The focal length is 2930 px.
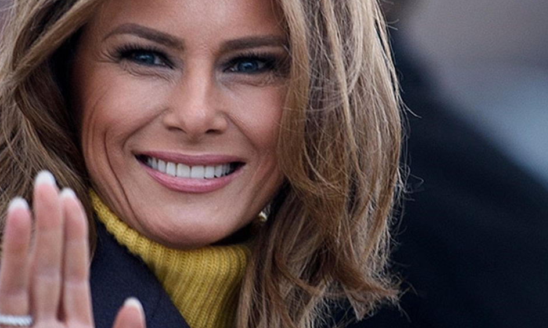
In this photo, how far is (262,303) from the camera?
15.1ft

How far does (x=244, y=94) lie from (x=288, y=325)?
410 millimetres

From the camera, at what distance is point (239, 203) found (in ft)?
14.9

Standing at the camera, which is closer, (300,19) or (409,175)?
(300,19)

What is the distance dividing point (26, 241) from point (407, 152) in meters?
3.44

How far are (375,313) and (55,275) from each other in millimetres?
2949

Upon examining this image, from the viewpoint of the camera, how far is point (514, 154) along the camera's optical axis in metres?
7.06

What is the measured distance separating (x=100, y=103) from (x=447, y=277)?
2.08m

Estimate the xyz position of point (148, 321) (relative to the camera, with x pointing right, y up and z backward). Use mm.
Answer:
(-187, -236, -4372)

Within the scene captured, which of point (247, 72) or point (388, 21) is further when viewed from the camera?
point (388, 21)

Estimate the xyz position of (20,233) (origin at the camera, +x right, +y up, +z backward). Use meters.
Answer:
(-0.28, -0.08, -3.22)

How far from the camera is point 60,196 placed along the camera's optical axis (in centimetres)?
333

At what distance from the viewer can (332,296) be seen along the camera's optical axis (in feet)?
16.5

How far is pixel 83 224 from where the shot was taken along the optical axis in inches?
131

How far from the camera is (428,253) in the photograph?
6.43m

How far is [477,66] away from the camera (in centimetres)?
5218

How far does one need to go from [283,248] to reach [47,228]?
4.62 ft

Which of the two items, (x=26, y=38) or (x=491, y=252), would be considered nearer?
(x=26, y=38)

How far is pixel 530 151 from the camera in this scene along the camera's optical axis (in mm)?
36371

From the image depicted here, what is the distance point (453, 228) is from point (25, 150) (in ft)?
7.05

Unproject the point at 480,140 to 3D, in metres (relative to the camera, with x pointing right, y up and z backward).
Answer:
(0.48, 0.05, -6.81)
